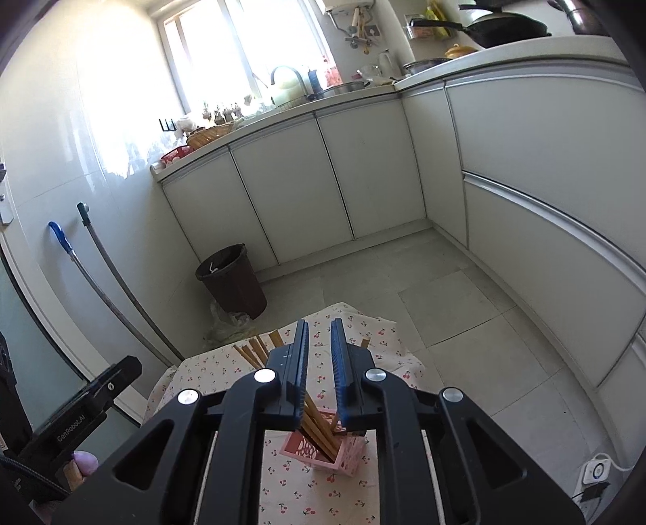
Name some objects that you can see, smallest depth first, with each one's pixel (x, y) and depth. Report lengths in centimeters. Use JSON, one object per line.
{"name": "pink plastic basket", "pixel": [295, 446], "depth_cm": 25.3}
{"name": "brown trash can", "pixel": [228, 274], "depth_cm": 95.8}
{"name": "clear plastic bag", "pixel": [227, 328], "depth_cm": 99.4}
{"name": "stainless steel pot", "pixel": [348, 87], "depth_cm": 99.9}
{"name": "wicker basket", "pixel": [198, 139], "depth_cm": 100.9}

